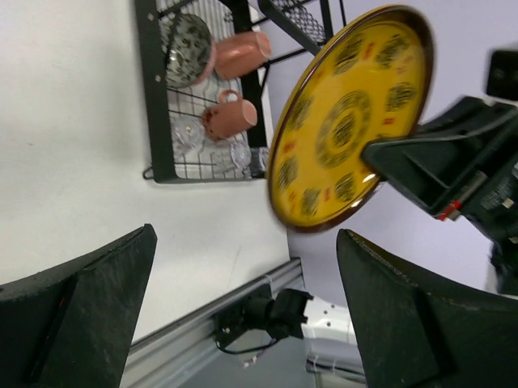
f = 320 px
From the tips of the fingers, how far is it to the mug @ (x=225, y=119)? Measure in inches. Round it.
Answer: about 17 inches
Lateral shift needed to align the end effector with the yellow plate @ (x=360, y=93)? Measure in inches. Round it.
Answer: right 3 inches
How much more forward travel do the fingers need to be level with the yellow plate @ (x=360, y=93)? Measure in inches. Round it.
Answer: about 4 inches
